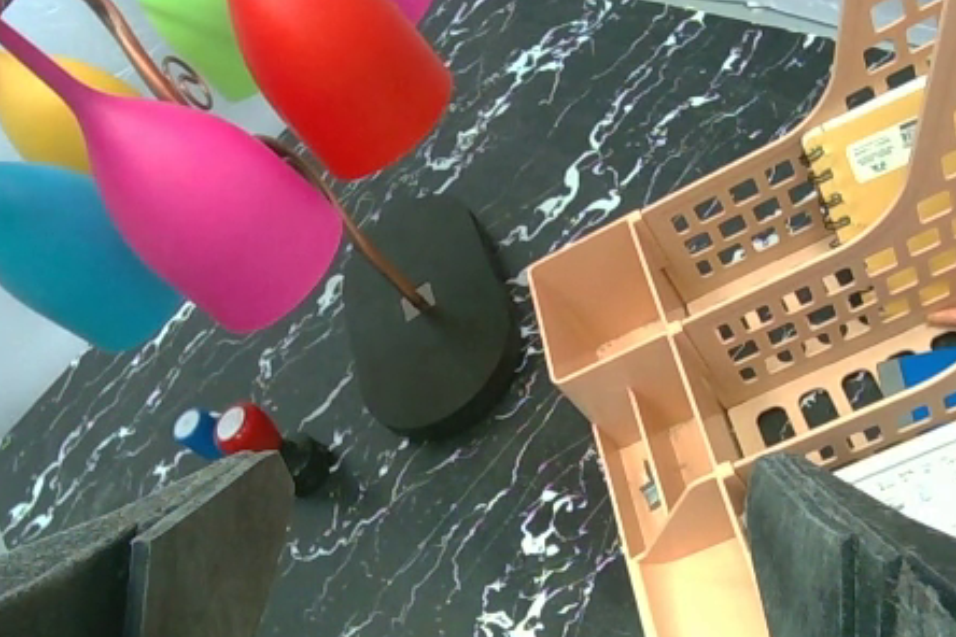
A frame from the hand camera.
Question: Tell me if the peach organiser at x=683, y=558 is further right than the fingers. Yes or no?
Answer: yes

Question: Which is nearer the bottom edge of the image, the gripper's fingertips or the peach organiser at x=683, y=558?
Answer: the peach organiser at x=683, y=558

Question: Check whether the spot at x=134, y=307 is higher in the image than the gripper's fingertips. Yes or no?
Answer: yes

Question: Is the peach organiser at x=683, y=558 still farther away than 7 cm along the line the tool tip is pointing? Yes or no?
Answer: yes

